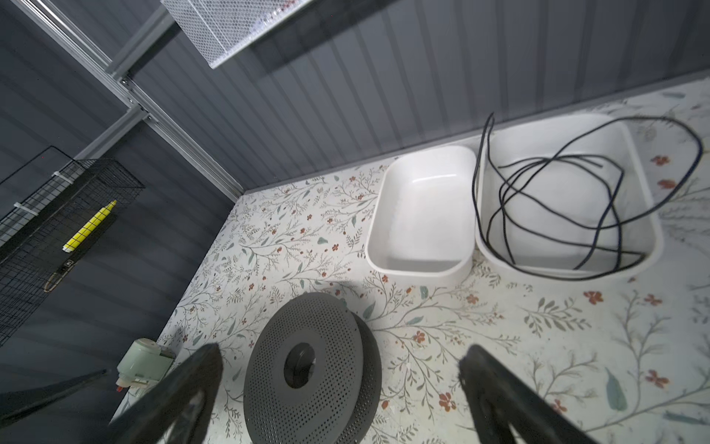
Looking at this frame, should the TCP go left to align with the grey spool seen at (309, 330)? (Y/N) Y
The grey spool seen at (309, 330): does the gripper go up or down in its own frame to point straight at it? You'd move down.
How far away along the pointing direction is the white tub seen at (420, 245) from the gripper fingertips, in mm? Still 306 mm.
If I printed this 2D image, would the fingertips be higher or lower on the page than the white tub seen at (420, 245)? In the 2D image, the fingertips appear lower than the white tub seen at (420, 245).
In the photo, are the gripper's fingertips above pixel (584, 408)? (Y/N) Y.
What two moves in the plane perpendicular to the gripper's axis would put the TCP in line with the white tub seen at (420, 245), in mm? The gripper should go 142 mm right and 153 mm down.
